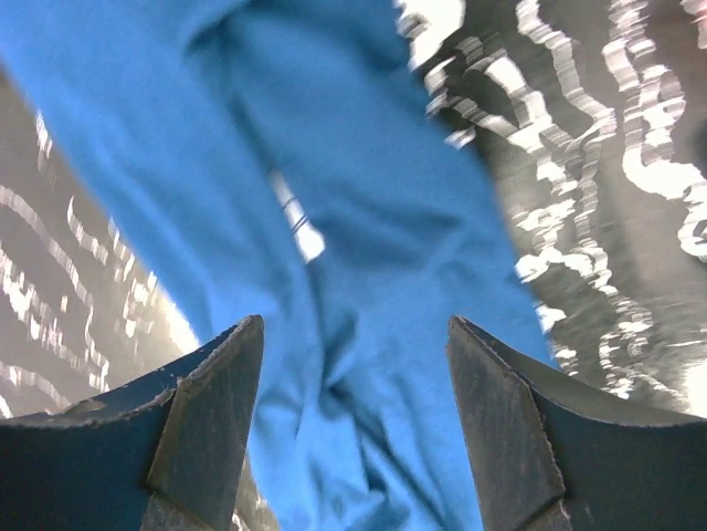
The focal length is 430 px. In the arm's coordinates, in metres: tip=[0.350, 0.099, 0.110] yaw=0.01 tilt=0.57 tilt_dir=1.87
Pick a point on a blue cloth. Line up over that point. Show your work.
Blue cloth: at (172, 104)
Where the gripper would land: (385, 251)
Gap right in the picture: about -0.113 m
Gap up in the picture: about 0.077 m
Picture right, in the arm's axes = (cos(yaw), sin(yaw)) = (cos(0.01), sin(0.01)) = (1.000, 0.010)
Picture up, in the arm's axes = (-sin(yaw), cos(yaw)) = (-0.010, 1.000)
Move = gap right * picture right + gap up * picture up = -0.113 * (1.000, 0.010) + 0.077 * (-0.010, 1.000) = (-0.114, 0.076) m
Target = tip + move = (0.350, 0.099) + (-0.114, 0.076) = (0.236, 0.175) m
Distance to move = sqrt((-0.114)^2 + 0.076^2) = 0.137 m
Lined up before moving (within 0.02 m)? 0.137 >= 0.02, so no
